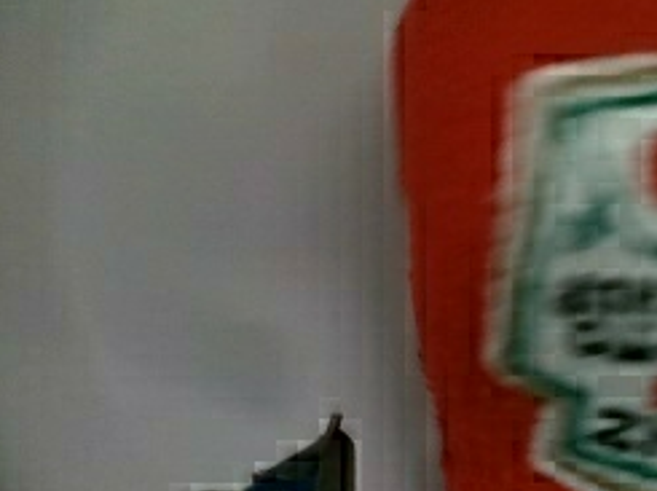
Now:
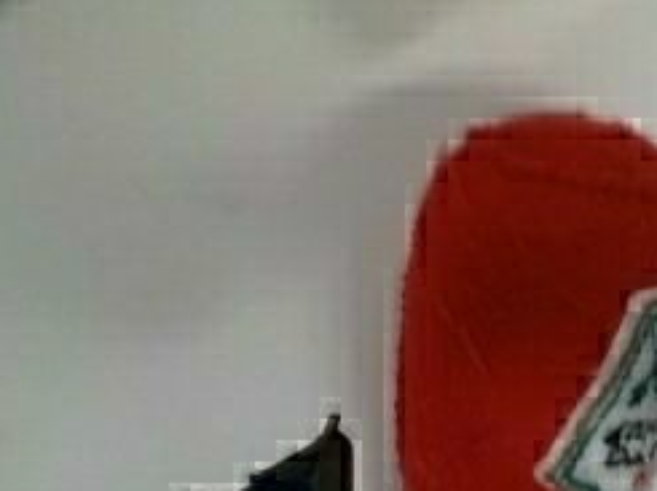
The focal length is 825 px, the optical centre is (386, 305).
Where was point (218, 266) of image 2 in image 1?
out of view
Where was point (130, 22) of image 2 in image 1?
out of view
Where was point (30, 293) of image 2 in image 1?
out of view
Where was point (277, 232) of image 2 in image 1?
out of view
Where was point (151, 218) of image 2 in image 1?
out of view
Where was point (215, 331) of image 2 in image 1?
out of view
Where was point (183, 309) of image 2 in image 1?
out of view
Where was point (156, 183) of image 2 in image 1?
out of view
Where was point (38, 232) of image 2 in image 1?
out of view
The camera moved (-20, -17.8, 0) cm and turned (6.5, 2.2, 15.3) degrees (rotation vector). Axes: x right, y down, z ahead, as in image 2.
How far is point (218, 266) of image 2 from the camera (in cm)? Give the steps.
In image 1: out of view, so can't triangulate
Depth ~ 22.3 cm
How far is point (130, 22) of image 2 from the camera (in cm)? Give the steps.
In image 1: out of view, so can't triangulate
Depth ~ 22.7 cm
